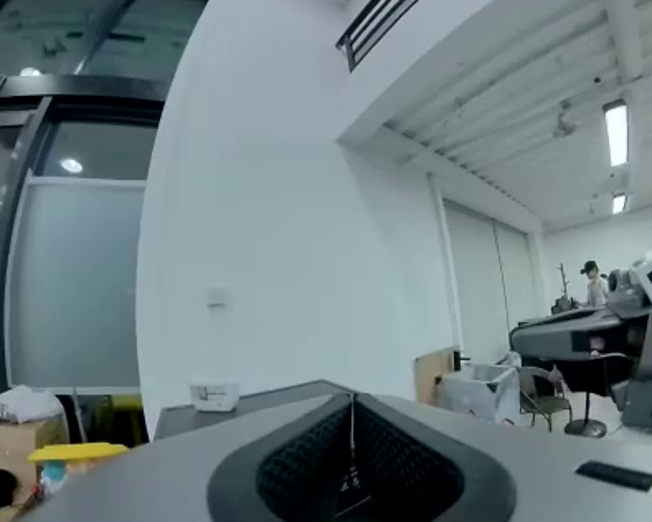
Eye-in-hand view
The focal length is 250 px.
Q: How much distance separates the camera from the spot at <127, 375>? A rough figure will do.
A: About 117cm.
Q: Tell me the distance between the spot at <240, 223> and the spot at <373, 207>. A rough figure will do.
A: About 103cm.
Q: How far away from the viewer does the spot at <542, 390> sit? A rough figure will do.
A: About 182cm.
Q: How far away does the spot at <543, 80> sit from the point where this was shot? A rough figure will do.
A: About 126cm.
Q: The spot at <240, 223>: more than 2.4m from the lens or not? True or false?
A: False.
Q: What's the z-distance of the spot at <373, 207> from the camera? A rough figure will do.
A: About 188cm.
